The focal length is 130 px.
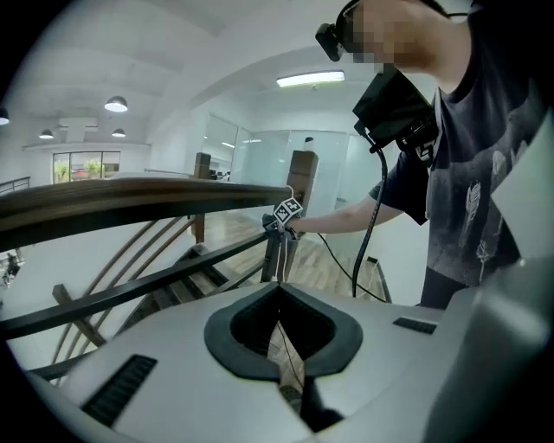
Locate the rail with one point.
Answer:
(130, 202)

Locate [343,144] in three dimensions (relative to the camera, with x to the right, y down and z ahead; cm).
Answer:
(122.0, -140.9, 208.4)

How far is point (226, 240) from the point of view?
2.017 meters

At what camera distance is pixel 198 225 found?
5.268 feet

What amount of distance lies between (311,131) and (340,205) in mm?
1591

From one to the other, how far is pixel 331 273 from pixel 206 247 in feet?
5.858

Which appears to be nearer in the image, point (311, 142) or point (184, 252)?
point (311, 142)

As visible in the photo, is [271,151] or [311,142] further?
[271,151]

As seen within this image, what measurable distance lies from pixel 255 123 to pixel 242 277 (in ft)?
11.731

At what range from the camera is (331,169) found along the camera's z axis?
2268 millimetres

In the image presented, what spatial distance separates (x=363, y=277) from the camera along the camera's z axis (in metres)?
1.667

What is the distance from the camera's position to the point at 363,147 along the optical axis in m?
1.959

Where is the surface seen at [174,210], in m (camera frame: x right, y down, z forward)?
(-0.206, -0.020, 0.222)

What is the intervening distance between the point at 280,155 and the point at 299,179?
227.9cm

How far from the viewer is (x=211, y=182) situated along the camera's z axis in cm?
26.9

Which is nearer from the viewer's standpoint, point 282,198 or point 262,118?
point 282,198

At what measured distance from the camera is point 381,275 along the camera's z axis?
1.635m

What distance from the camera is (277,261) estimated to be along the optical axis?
73.0 centimetres
